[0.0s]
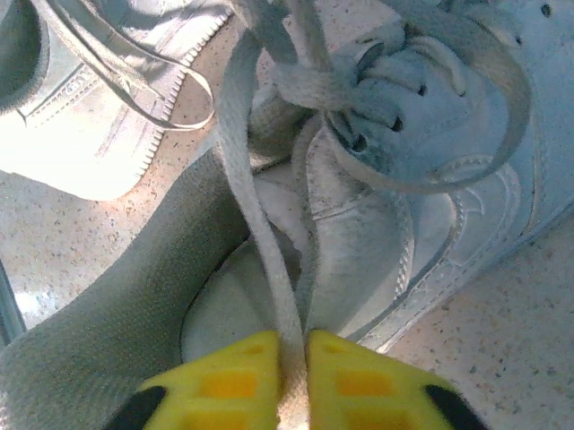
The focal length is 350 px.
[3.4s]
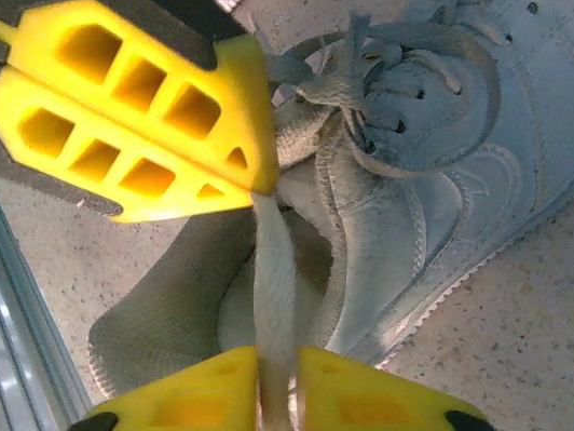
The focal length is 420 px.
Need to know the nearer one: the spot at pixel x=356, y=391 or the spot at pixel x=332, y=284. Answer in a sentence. The spot at pixel x=356, y=391 sits closer.
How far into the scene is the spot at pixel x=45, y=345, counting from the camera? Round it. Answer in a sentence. Its depth is about 32 cm.
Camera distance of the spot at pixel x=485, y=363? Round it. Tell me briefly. 18 cm or so.
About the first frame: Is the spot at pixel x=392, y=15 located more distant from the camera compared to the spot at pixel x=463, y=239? Yes
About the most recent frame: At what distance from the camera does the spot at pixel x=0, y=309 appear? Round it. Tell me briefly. Somewhere near 36 cm.
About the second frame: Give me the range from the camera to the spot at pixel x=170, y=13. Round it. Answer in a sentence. The camera is 8 cm from the spot at pixel x=170, y=13.
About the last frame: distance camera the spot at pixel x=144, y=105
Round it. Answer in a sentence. The camera is 9 cm from the spot at pixel x=144, y=105.
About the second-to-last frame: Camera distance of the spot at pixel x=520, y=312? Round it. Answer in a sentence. The camera is 14 cm from the spot at pixel x=520, y=312.
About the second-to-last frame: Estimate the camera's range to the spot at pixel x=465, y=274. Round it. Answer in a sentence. Its depth is about 11 cm.
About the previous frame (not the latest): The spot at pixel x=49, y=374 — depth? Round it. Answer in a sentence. The spot at pixel x=49, y=374 sits about 9 cm away.
